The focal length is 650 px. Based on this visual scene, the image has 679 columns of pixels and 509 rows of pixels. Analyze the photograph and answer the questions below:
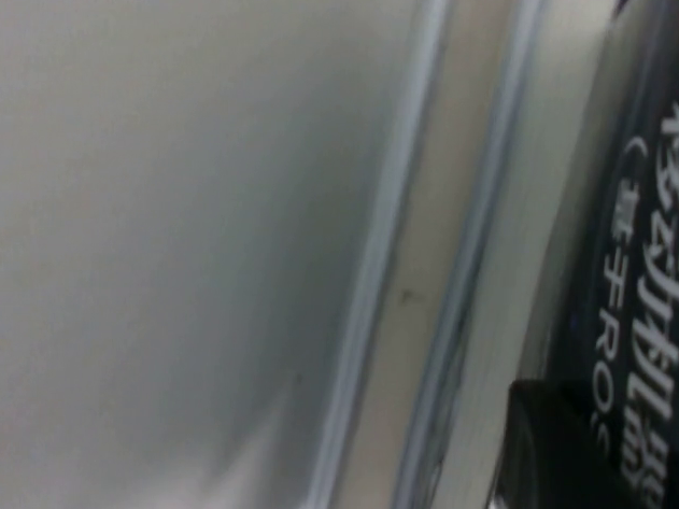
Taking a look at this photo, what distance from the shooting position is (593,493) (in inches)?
2.95

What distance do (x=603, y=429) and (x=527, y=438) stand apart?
0.013 m

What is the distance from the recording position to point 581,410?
4.14 inches

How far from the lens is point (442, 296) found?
0.534 ft

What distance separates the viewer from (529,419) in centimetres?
9.6

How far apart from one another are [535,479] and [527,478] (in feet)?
0.050

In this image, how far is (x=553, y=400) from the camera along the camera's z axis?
100 millimetres

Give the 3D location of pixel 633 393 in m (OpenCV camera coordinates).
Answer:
(0.042, 0.020, 0.093)

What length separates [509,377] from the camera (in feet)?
0.452

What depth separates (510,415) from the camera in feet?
0.362

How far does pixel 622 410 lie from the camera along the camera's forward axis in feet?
0.311

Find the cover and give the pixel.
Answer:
[641,263]

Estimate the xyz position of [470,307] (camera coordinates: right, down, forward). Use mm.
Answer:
(33, 13, 164)
